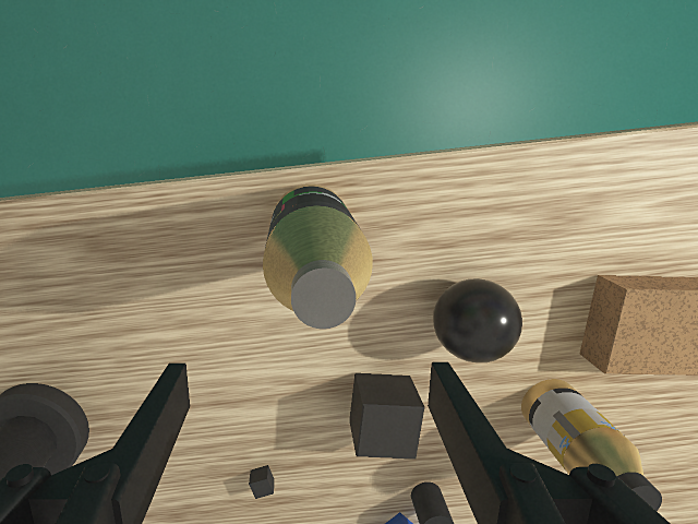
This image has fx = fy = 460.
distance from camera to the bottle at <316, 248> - 9.0 inches
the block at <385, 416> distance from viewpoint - 14.7 inches
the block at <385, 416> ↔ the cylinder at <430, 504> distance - 5.0 inches
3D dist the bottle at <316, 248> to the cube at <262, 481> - 11.4 inches
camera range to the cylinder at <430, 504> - 17.1 inches
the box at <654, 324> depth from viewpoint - 15.5 inches
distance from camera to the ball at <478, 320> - 13.6 inches
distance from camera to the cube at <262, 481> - 16.5 inches
